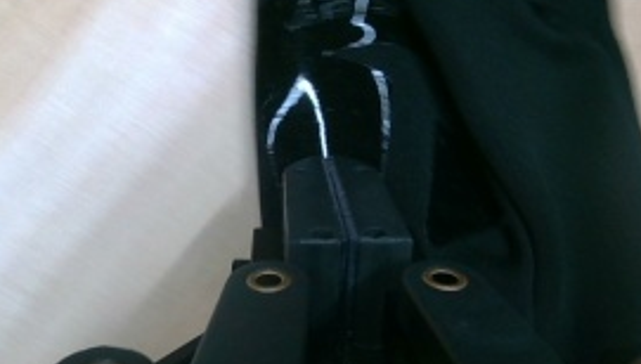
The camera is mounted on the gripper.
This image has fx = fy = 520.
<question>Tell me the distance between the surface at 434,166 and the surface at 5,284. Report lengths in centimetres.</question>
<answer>9.6</answer>
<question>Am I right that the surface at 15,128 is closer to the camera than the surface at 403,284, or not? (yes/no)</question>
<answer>No</answer>
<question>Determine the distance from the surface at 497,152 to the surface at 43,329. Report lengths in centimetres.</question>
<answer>10.5</answer>
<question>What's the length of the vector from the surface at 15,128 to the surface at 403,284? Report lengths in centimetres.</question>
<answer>9.5</answer>
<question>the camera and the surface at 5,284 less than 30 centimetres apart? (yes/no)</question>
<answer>Yes</answer>
